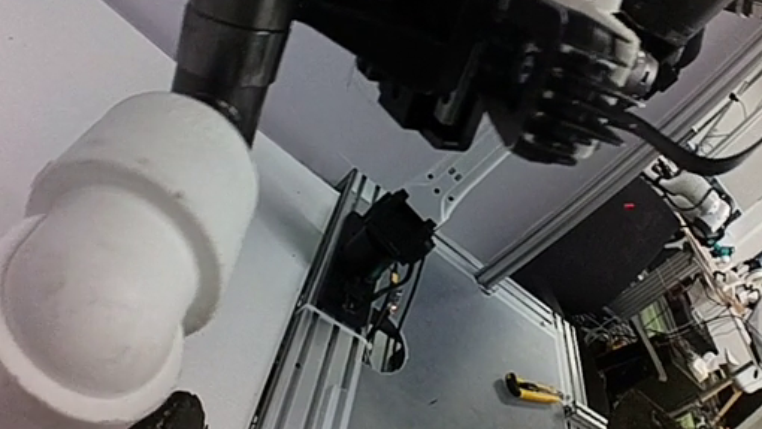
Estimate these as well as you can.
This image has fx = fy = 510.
Compute the distance between the fingertips and the white fitting near x=63, y=350. Measure in centimetres.
roughly 6.9 centimetres

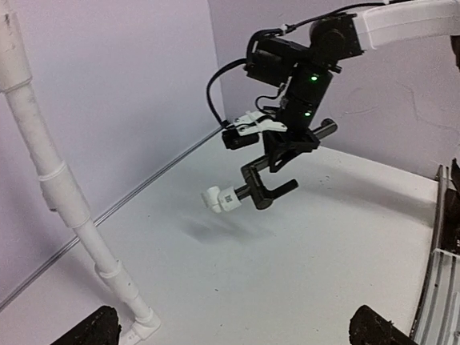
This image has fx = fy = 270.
Compute the distance between the fingertips and the white pipe near x=17, y=71. Measure in centimetres.
roughly 23.2 centimetres

